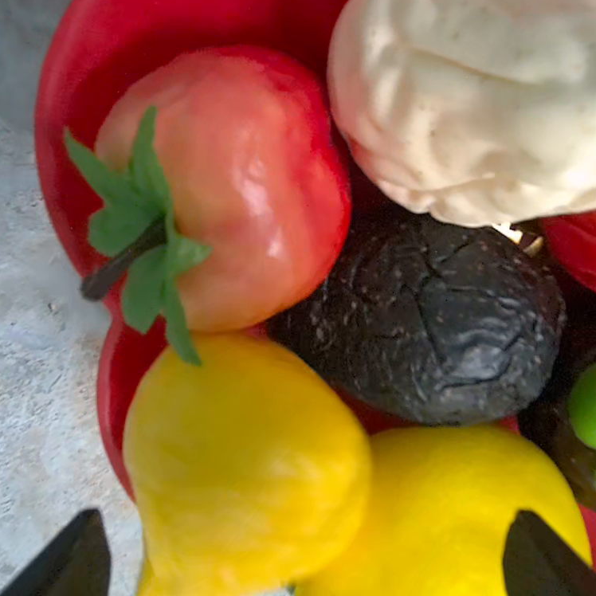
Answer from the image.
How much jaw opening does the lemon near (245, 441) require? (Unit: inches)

2.0 inches

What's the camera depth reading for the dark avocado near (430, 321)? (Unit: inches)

5.1 inches

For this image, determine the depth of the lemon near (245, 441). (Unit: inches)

4.2 inches

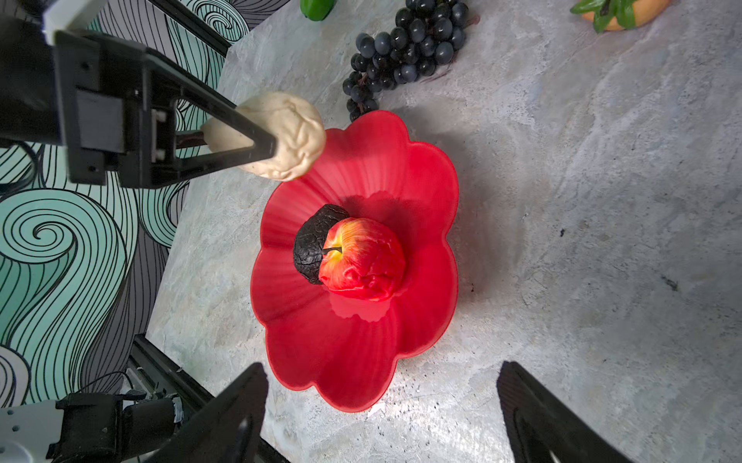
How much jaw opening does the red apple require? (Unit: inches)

2.9 inches

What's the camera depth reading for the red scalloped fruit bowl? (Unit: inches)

10.0 inches

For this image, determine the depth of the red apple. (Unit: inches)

8.1 inches

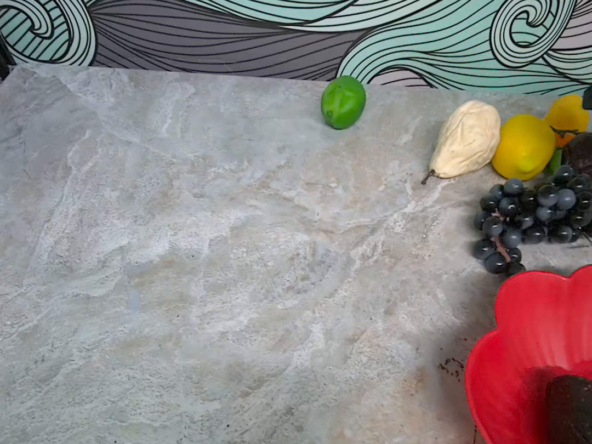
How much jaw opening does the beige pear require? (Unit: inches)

2.6 inches

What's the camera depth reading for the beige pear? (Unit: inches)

16.4 inches

